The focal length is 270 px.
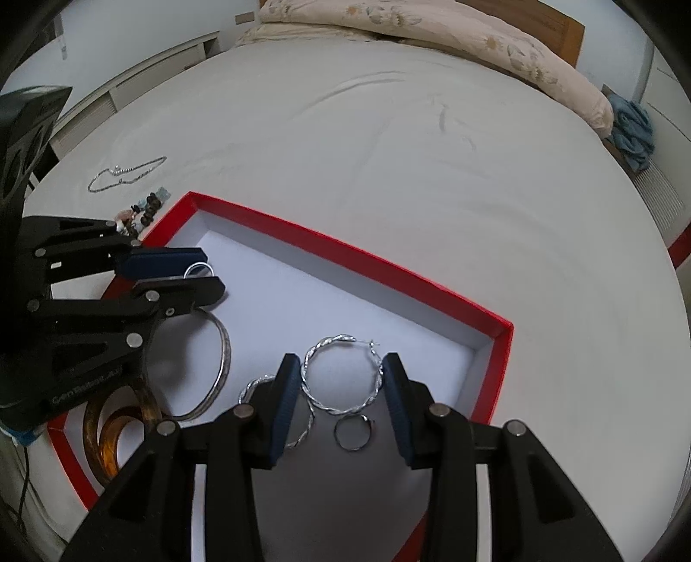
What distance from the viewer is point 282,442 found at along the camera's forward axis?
0.079 metres

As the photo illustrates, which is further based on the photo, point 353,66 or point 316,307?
point 353,66

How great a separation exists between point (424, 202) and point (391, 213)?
3.1cm

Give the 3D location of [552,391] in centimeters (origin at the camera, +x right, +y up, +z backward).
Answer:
(13.4, -6.3, -12.0)

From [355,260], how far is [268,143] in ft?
0.651

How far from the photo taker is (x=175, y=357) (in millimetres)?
132

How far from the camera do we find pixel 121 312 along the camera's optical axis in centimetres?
8.1

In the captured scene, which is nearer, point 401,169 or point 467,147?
point 401,169

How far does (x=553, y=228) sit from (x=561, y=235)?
0.011 meters

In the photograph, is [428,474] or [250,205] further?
[250,205]

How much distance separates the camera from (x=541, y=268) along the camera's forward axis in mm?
165

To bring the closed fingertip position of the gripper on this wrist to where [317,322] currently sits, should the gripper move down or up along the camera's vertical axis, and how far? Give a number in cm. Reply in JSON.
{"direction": "up", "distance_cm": 2.0}

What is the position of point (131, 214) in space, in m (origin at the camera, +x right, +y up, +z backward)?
(-0.203, 0.075, -0.189)

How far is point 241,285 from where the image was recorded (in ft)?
0.506

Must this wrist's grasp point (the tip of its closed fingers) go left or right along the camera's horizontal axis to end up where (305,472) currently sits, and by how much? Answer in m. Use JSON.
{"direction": "left", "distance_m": 0.019}

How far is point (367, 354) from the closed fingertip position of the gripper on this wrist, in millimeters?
13

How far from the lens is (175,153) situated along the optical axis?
246 mm

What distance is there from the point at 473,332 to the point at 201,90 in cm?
66.2

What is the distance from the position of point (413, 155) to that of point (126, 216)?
284 millimetres

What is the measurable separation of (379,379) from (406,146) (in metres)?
0.225

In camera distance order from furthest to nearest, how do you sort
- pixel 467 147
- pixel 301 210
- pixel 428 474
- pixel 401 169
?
pixel 467 147
pixel 401 169
pixel 301 210
pixel 428 474

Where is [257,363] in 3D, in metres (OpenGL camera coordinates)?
(-0.045, -0.038, -0.132)

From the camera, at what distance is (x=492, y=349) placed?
11.1cm

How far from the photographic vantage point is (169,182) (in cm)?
21.6

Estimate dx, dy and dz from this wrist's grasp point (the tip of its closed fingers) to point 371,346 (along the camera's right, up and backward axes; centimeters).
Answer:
(1.4, 0.9, -0.5)

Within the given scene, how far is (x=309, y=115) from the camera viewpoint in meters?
0.273

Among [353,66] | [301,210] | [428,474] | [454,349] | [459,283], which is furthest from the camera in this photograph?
[353,66]
